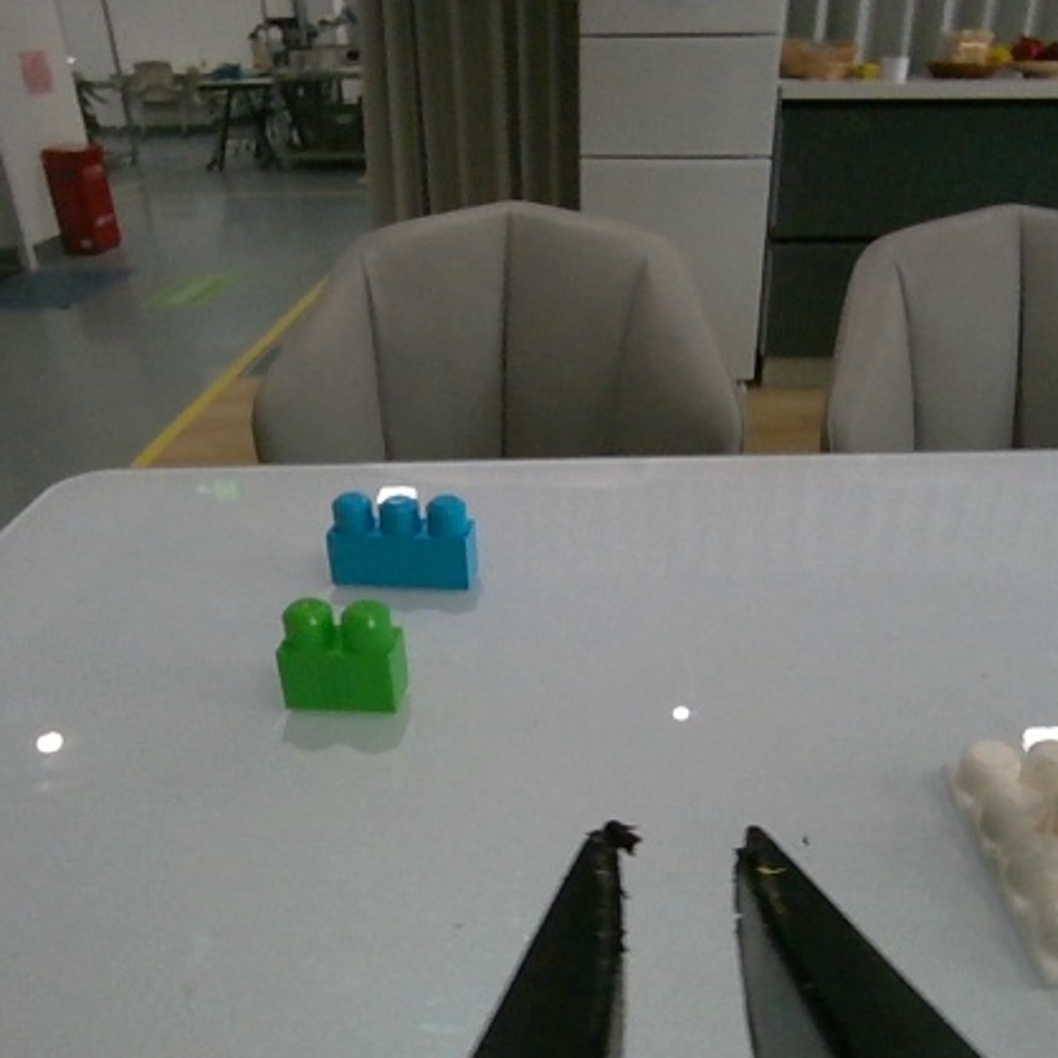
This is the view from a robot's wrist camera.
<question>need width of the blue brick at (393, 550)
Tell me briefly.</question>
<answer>Best guess: 5.9 cm.</answer>
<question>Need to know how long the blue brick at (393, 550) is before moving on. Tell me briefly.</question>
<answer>I'd guess 9.8 cm.</answer>
